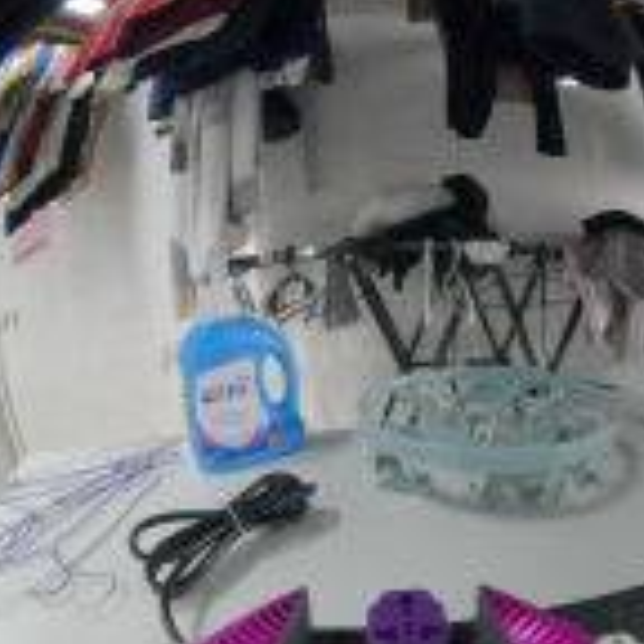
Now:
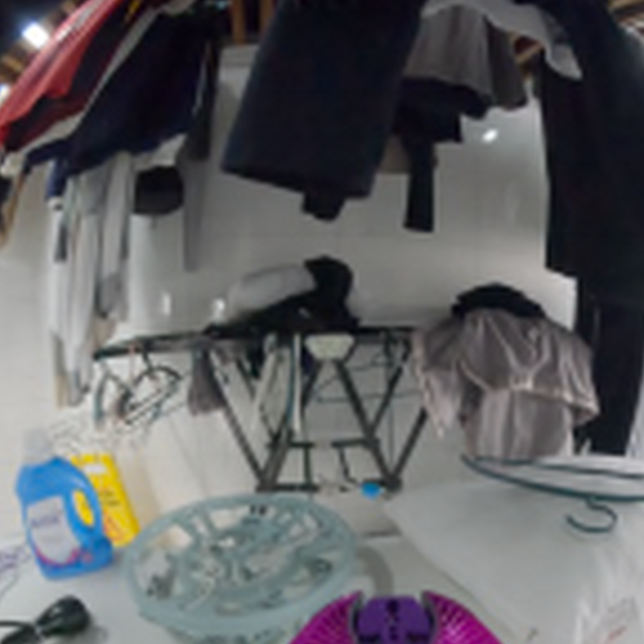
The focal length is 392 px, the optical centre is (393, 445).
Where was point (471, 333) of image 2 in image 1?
[614, 248]
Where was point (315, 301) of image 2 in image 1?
[458, 215]
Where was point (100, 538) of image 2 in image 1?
[292, 416]
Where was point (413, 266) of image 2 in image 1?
[533, 192]
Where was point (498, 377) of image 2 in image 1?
[643, 289]
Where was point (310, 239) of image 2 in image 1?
[433, 164]
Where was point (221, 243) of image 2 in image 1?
[340, 167]
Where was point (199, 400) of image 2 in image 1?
[337, 310]
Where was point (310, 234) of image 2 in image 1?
[432, 160]
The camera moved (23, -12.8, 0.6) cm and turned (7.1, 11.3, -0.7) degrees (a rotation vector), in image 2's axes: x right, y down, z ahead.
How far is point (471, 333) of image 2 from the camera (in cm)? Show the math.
Same point in image 1: (614, 248)
Lens distortion: too large to triangulate
Depth ≈ 105.3 cm
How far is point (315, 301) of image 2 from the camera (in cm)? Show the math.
Same point in image 1: (458, 215)
Lens distortion: too large to triangulate
Depth ≈ 116.1 cm
